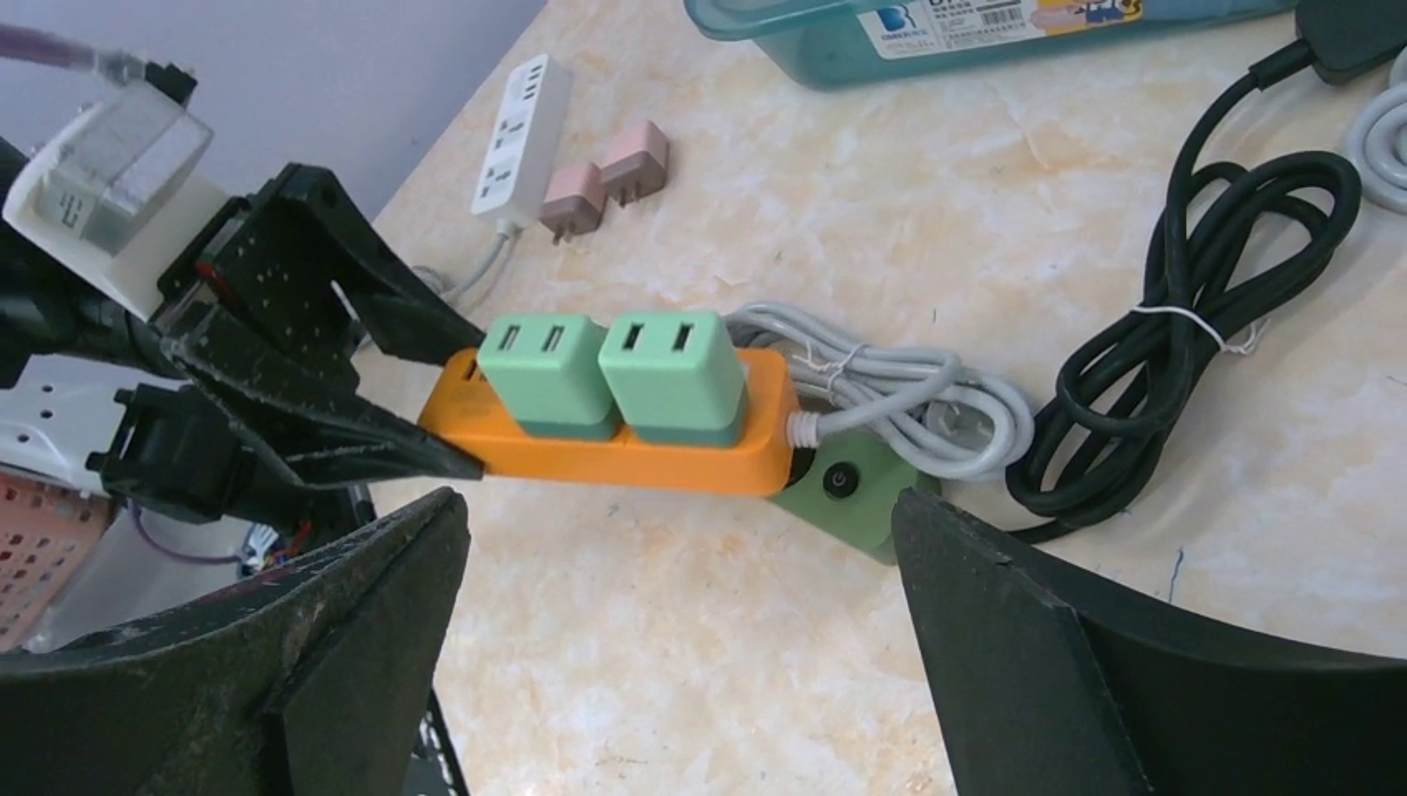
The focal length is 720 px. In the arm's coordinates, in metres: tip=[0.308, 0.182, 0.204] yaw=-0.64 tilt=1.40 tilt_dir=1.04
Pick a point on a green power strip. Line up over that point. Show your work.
Green power strip: pixel (853, 498)
Going straight down, the gripper lands at: (935, 644)
Offset right in the image ≈ -0.019 m
Offset up in the image ≈ 0.058 m
Image right, in the arm's axes = (cos(yaw), sin(yaw)) = (cos(-0.64), sin(-0.64)) = (0.802, -0.597)
Image up, in the arm's axes = (-sin(yaw), cos(yaw)) = (0.597, 0.802)
Move = offset right × image right + offset up × image up = -0.019 × (0.802, -0.597) + 0.058 × (0.597, 0.802) = (0.019, 0.058) m
New position = tip + move = (0.308, 0.182) + (0.019, 0.058) = (0.327, 0.240) m
Length of the move = √(0.019² + 0.058²) = 0.061 m
Already lined up (within 0.02 m)? 0.061 ≥ 0.02, so no
